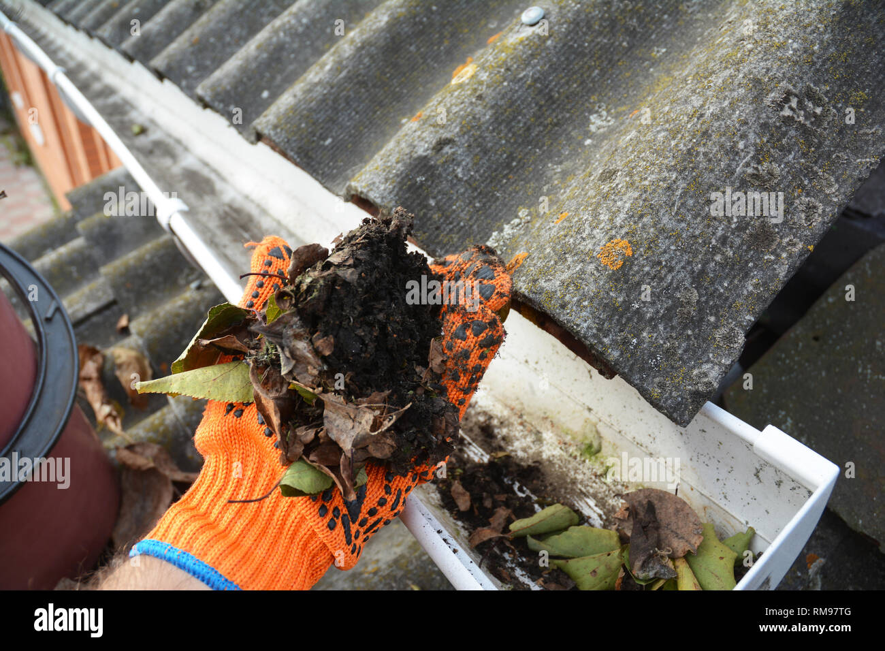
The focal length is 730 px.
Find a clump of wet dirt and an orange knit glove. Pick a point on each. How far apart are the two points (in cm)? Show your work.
Clump of wet dirt: at (353, 357), depth ≈ 32.7 cm
Orange knit glove: at (256, 459), depth ≈ 36.1 cm
Difference across the image ≈ 7.4 cm
Depth difference = 36.1 - 32.7 = 3.4 cm
Distance = √(difference across the image² + depth difference²) = √(7.4² + 3.4²) = 8.1 cm
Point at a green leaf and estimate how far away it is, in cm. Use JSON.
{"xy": [206, 383], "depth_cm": 34.4}
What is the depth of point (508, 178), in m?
0.41
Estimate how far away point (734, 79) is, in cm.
36.9
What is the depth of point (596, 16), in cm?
44.0
